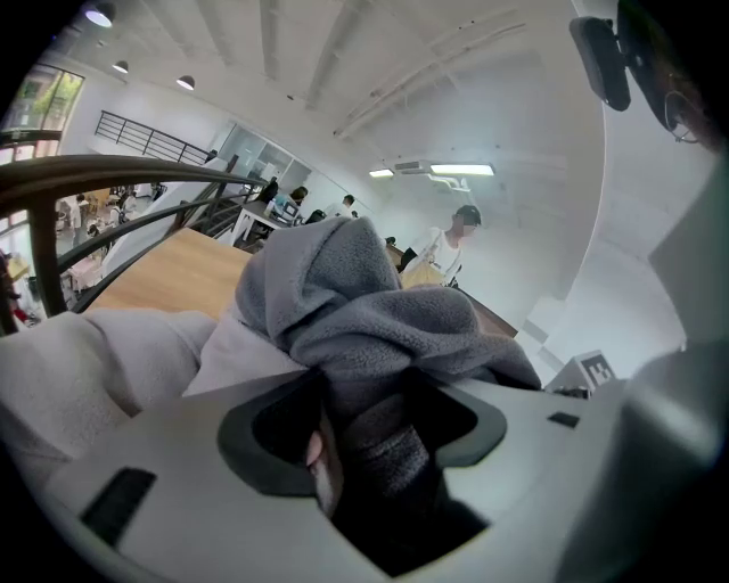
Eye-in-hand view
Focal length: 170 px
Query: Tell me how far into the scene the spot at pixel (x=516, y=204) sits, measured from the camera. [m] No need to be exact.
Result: 2.01 meters
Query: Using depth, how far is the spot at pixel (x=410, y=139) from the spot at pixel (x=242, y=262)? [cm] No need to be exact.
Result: 381 centimeters
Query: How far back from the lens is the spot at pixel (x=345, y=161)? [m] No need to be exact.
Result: 4.70 meters
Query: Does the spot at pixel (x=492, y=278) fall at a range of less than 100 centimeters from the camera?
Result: nope
